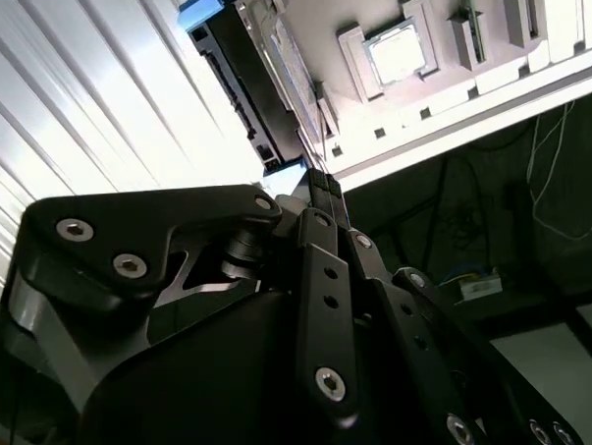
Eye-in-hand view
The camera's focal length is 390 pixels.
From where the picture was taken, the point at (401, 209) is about 1347 millimetres away.
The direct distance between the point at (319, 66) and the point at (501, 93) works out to 151 millimetres.
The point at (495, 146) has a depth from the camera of 1235 millimetres.
